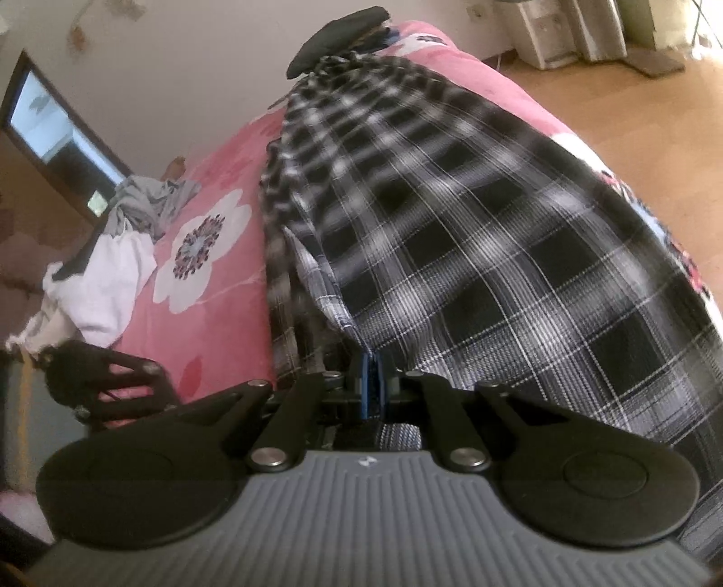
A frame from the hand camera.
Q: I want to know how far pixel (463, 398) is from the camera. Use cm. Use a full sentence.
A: Relative to the camera, pixel (463, 398) sits at a depth of 8.4 cm.
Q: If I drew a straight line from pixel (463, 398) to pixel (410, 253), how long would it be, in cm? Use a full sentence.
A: Measured in 3D, the distance from pixel (463, 398) to pixel (410, 253) is 13.5 cm.
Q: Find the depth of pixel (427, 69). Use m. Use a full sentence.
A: Pixel (427, 69) sits 0.372 m from the camera.
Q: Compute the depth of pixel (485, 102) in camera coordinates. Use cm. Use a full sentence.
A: Seen from the camera, pixel (485, 102) lies at a depth of 25.1 cm.
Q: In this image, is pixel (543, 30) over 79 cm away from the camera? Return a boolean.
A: true
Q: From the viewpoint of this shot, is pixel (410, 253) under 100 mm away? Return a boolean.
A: false
